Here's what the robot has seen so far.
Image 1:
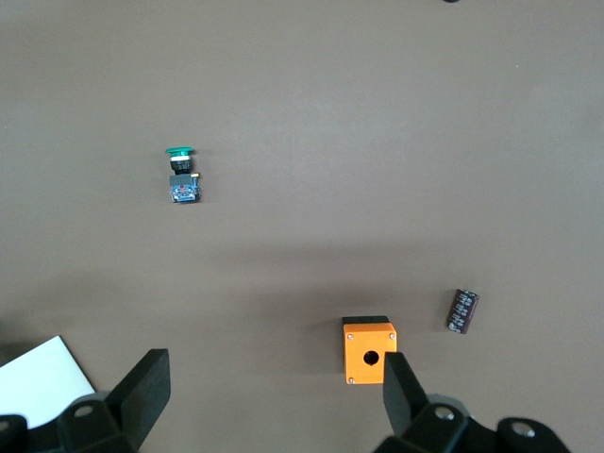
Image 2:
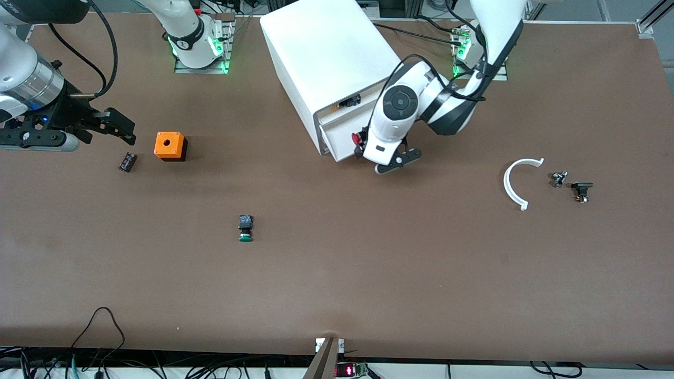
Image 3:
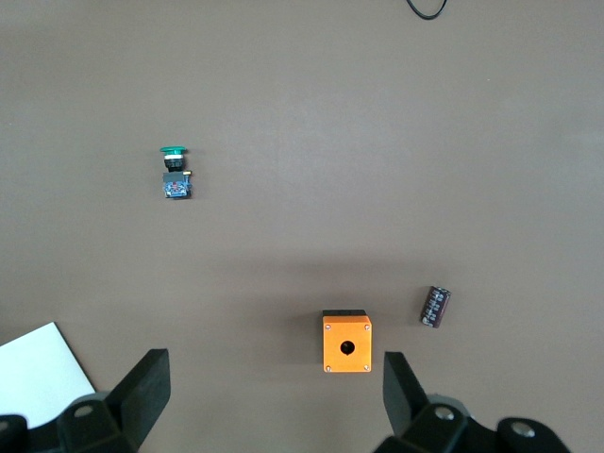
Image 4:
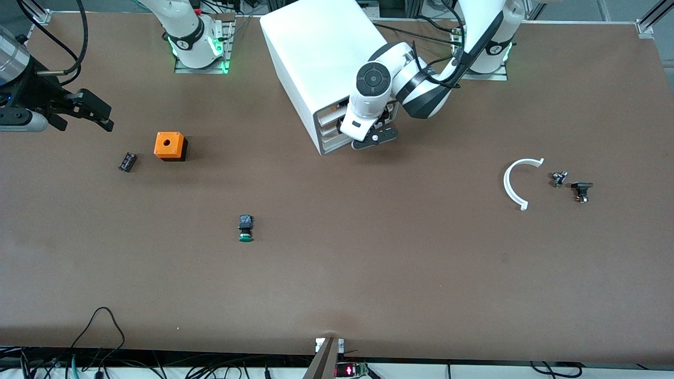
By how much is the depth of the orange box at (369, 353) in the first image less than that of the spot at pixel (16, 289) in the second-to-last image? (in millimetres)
89 mm.
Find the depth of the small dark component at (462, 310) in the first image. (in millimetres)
546 mm.
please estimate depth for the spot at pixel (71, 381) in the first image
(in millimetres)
569 mm.
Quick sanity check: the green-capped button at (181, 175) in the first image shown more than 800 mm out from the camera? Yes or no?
No.
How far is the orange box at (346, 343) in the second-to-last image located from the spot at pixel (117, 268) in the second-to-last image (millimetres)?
398 mm.
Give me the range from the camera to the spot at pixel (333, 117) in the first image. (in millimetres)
537 mm.
